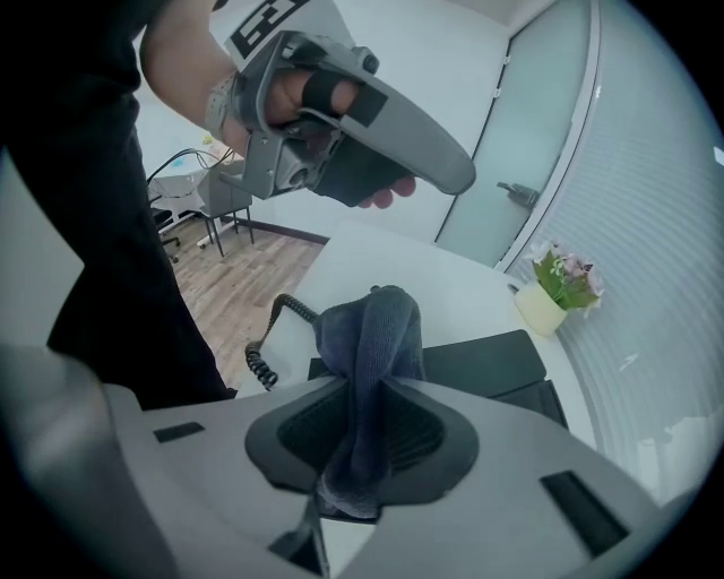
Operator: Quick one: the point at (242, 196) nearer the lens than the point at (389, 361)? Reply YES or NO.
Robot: NO
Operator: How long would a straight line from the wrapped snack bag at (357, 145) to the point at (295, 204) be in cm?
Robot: no wrapped snack bag in this image
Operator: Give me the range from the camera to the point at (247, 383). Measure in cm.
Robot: 13.1 cm
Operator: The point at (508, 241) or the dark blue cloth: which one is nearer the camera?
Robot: the dark blue cloth
